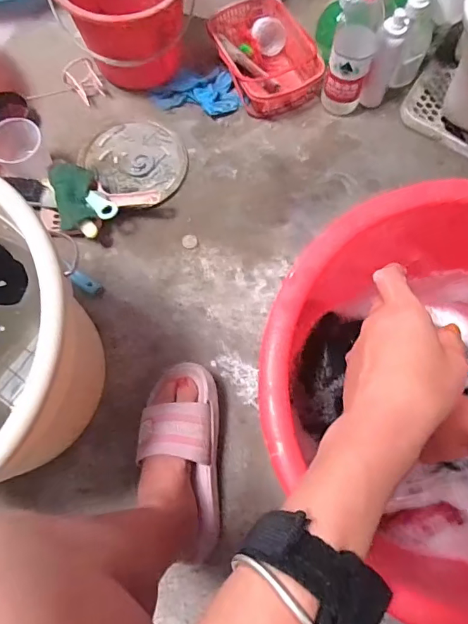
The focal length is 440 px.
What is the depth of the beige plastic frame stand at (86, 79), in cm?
74.2
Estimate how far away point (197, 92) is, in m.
0.744
